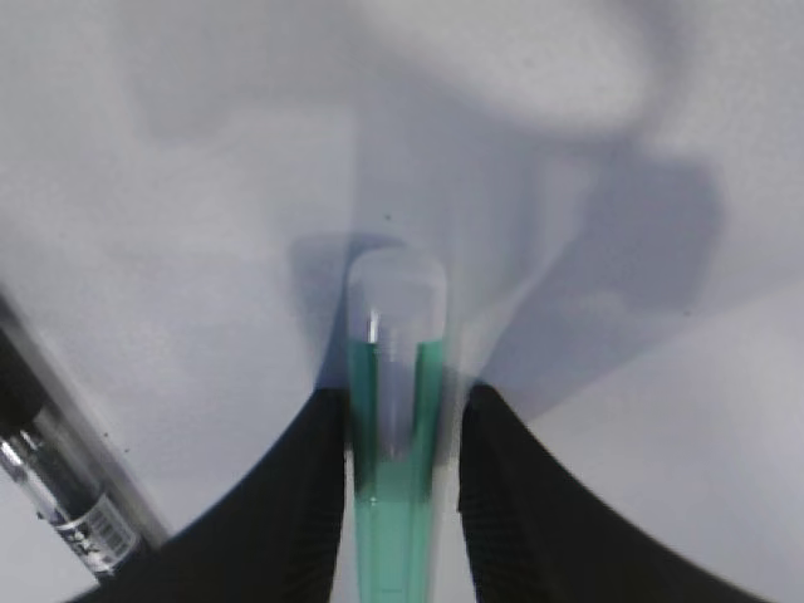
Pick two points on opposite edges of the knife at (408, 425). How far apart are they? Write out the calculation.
True size ≈ 1.6 cm
Opposite edges: (351, 425), (441, 425)
Size in pixels = 441 - 351 = 90 px
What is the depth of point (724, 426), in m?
0.12
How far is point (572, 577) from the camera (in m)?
0.06
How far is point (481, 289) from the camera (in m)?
0.10
